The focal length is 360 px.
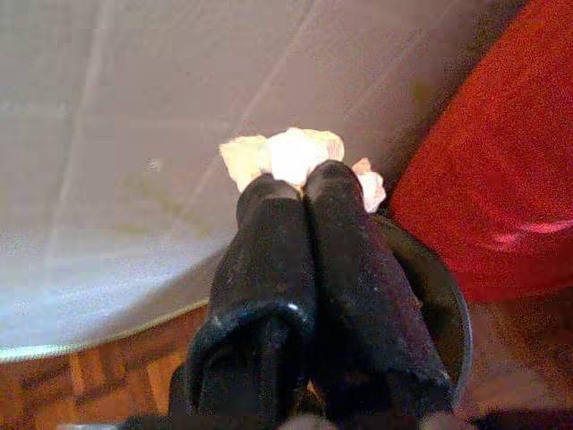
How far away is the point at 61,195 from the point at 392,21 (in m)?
0.25

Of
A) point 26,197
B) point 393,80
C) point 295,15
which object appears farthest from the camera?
point 393,80

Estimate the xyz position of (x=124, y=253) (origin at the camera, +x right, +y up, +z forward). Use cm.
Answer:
(-16.9, -4.6, 37.6)

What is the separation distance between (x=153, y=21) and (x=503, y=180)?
0.23 metres

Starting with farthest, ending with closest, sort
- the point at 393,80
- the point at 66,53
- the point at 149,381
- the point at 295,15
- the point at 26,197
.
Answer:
1. the point at 149,381
2. the point at 393,80
3. the point at 26,197
4. the point at 295,15
5. the point at 66,53

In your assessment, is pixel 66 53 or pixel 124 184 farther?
pixel 124 184

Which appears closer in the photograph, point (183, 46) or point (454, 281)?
point (183, 46)

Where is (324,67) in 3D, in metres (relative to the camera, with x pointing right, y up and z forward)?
(0.025, 0.095, 0.241)

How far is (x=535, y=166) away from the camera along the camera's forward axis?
8.33 inches

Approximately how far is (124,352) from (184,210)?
530 millimetres

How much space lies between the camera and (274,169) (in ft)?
0.29

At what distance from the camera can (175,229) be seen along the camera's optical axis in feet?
1.23

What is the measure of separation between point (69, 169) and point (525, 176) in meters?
0.28

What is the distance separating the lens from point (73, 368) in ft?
2.43

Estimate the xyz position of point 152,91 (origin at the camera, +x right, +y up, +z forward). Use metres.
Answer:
(-0.073, 0.065, 0.198)

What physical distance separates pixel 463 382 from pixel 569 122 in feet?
1.03

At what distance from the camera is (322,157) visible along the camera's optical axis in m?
0.10

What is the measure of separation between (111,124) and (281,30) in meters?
0.11

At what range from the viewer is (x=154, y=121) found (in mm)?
220

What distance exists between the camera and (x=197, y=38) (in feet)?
0.59

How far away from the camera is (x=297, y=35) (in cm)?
20.6

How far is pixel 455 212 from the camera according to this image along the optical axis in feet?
1.03

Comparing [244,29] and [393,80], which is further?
[393,80]
